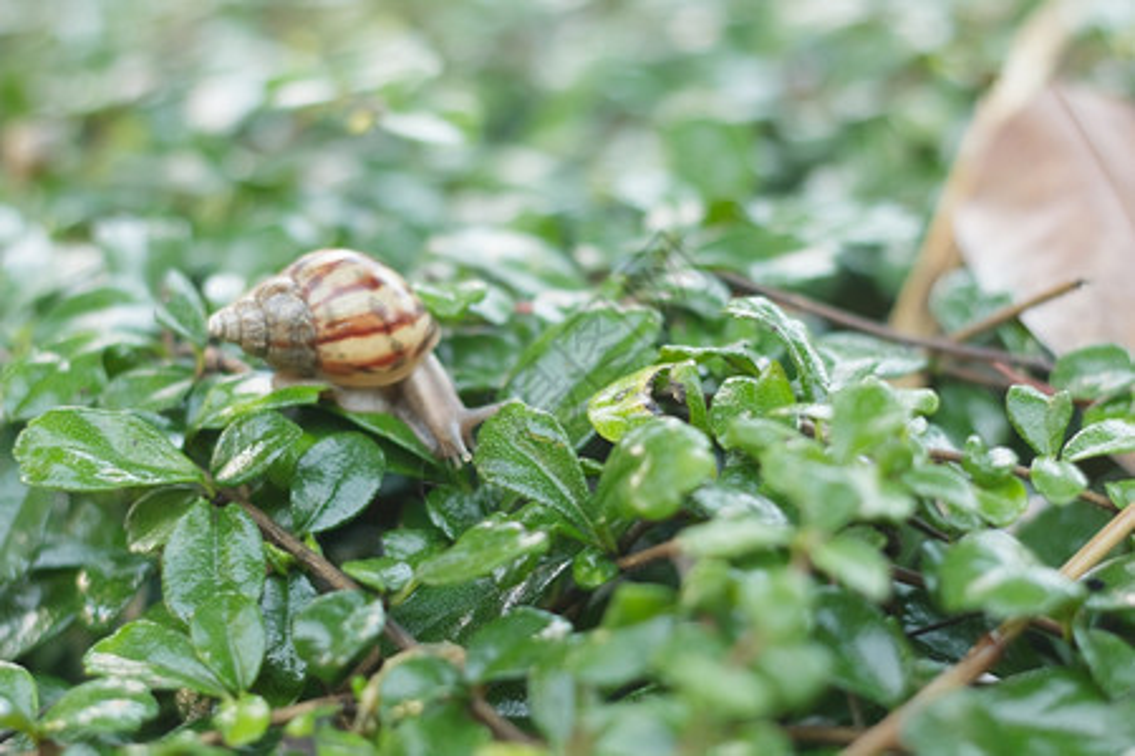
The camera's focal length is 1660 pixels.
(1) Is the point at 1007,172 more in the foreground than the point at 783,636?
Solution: no
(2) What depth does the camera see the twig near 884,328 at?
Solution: around 0.265 m
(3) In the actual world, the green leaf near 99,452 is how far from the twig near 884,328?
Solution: around 0.122 m
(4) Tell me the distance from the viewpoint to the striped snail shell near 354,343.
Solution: around 0.255 m
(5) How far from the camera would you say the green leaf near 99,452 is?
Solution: around 0.222 m
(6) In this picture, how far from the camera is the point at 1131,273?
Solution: around 0.270 m
